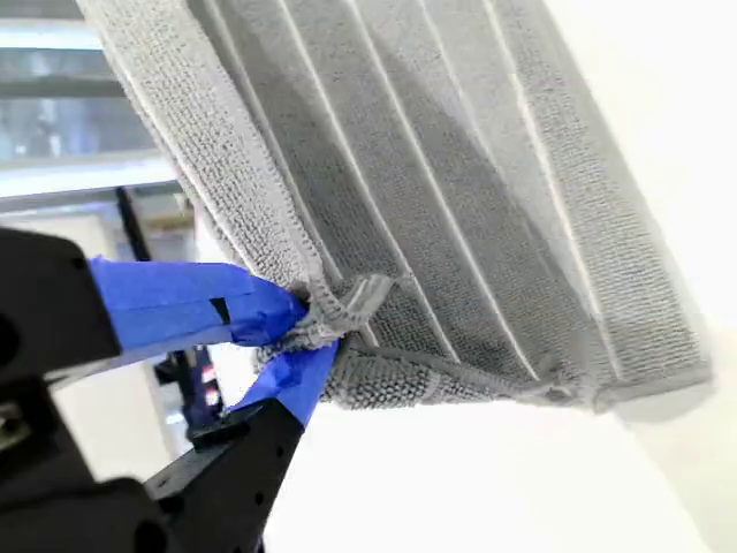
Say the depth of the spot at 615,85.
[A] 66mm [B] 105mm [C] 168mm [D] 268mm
C
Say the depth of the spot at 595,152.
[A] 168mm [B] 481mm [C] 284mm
A
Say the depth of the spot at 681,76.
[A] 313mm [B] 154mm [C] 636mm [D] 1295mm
B
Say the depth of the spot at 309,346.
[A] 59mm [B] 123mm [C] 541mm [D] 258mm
B
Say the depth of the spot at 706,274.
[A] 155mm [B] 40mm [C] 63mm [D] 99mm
A
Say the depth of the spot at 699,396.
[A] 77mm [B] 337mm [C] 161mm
C
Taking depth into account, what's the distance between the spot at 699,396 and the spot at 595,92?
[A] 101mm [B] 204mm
A
